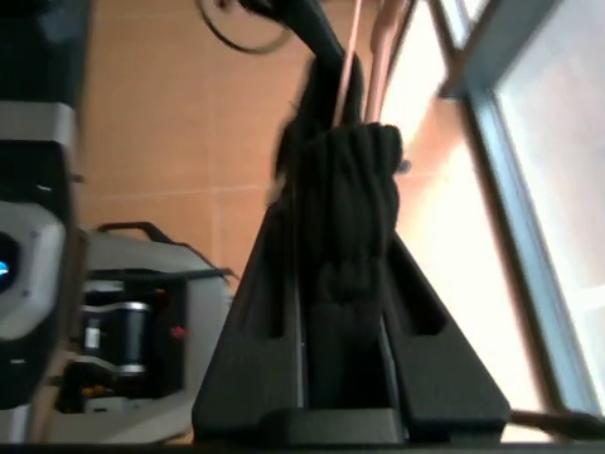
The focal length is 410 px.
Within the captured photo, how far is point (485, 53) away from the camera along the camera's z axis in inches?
53.00

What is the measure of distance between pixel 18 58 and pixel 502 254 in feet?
4.225

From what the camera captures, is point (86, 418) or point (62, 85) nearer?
point (62, 85)

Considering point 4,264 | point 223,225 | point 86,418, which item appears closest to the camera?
point 4,264

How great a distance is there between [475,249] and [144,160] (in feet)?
3.784

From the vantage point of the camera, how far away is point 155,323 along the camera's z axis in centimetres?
102.1

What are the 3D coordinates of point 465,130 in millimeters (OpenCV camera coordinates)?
(574, -338, 1432)

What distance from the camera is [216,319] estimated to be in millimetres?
1009

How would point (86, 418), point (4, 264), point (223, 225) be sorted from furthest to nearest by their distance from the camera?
point (223, 225)
point (86, 418)
point (4, 264)

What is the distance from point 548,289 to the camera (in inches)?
48.30

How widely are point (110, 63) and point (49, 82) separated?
126.0 cm

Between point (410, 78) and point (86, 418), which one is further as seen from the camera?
point (410, 78)

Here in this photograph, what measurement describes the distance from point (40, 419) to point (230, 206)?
1.051 meters

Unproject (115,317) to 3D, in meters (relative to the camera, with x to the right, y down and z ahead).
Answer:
(-0.470, 0.227, 1.001)

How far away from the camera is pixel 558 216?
124.0 centimetres

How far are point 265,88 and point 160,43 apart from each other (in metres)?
0.464

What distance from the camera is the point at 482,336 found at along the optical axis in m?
1.208

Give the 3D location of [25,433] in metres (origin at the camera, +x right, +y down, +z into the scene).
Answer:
(-0.238, 0.177, 0.336)

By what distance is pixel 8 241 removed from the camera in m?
0.403

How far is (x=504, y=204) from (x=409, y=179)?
0.309 m

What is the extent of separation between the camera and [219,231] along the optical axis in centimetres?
135.0

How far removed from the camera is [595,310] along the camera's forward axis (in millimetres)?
1159
